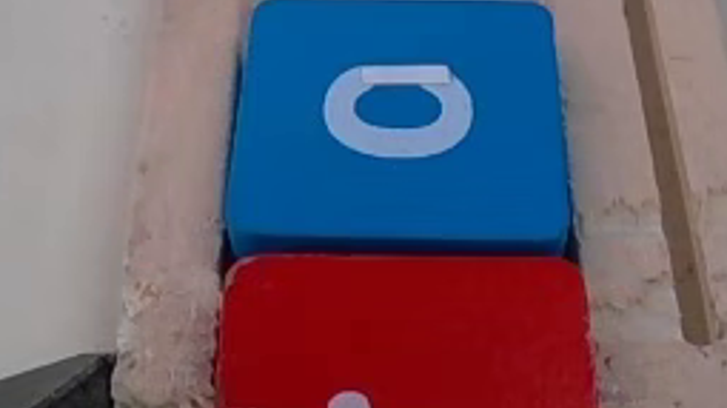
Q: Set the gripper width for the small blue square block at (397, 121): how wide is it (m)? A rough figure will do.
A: 0.03
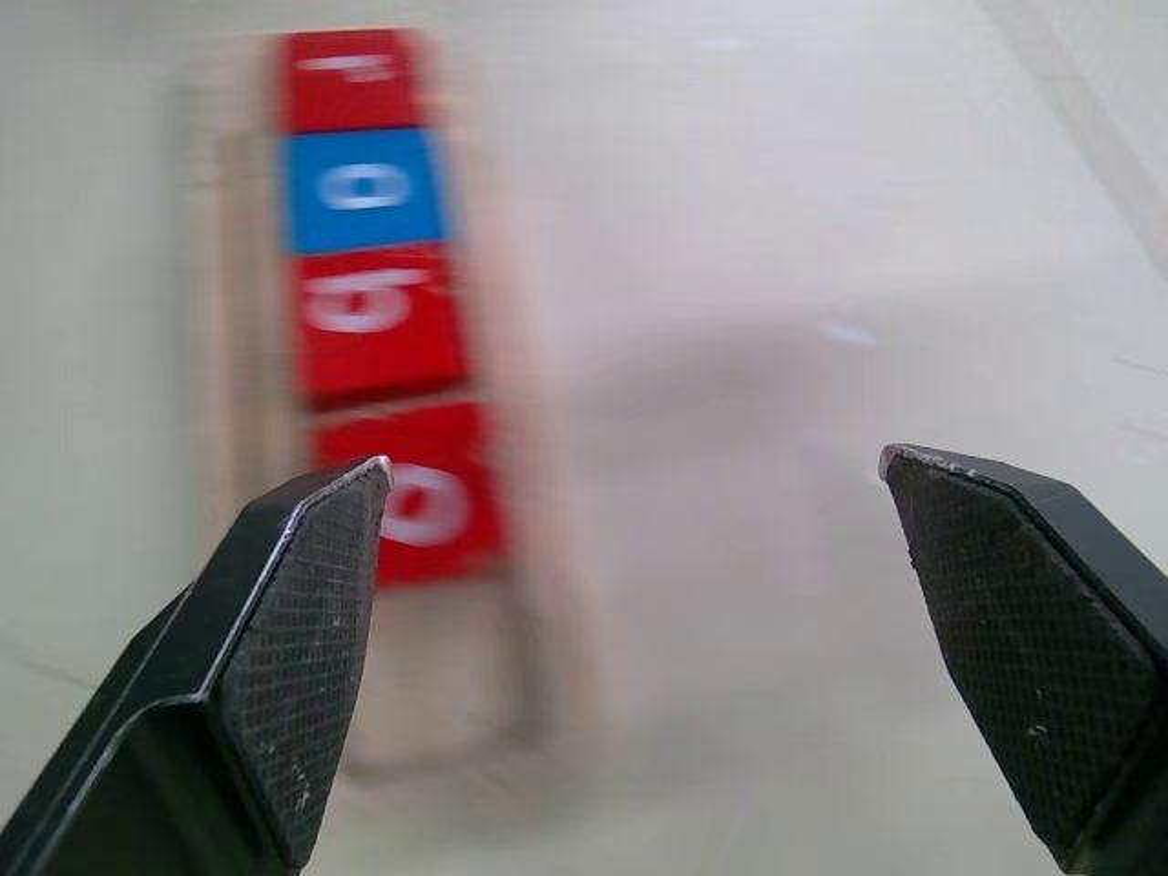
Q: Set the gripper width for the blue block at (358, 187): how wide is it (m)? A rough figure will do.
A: 0.03
